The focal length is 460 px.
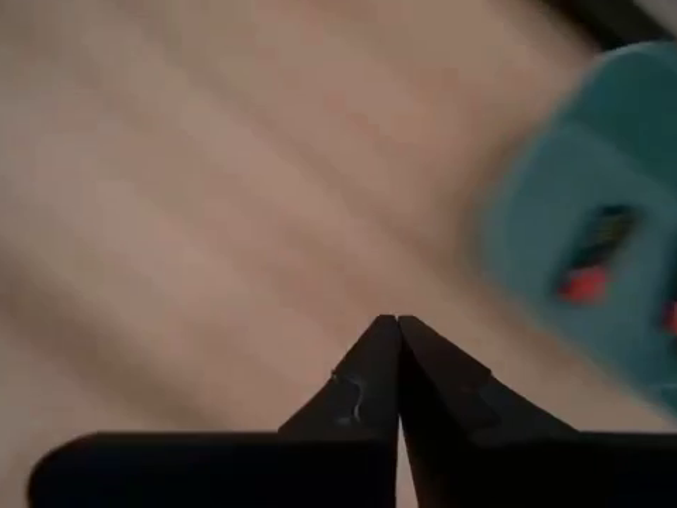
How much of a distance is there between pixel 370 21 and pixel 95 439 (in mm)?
221

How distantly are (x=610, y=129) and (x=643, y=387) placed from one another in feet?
0.40

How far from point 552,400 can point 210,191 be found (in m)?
0.19

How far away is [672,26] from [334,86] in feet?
0.51

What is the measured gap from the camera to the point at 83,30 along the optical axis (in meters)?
0.21

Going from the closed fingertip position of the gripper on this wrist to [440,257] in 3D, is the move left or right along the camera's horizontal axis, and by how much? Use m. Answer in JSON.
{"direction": "right", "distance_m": 0.035}

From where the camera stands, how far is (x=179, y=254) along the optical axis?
212 mm

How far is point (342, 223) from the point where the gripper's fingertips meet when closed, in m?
0.11

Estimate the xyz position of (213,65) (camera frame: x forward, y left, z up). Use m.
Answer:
(0.213, 0.057, 0.087)

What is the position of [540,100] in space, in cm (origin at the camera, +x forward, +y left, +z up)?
(21.8, -9.8, 7.4)

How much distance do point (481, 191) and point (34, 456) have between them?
0.24 meters

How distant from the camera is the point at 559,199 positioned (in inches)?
8.46

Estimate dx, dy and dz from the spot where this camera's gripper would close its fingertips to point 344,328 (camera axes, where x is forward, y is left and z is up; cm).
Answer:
(10.5, 1.0, -1.5)

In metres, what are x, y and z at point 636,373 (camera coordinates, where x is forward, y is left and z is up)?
(0.213, -0.142, -0.057)

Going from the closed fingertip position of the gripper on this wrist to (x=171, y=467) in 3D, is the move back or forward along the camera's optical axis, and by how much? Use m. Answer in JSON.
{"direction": "back", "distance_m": 0.073}

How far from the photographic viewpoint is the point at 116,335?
21.0 centimetres

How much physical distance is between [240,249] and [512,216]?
12.8 centimetres

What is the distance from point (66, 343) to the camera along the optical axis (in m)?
0.21

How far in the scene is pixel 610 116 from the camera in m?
0.20

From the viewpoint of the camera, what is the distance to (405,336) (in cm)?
9.1

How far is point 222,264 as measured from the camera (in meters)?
0.21

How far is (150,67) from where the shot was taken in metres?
0.21
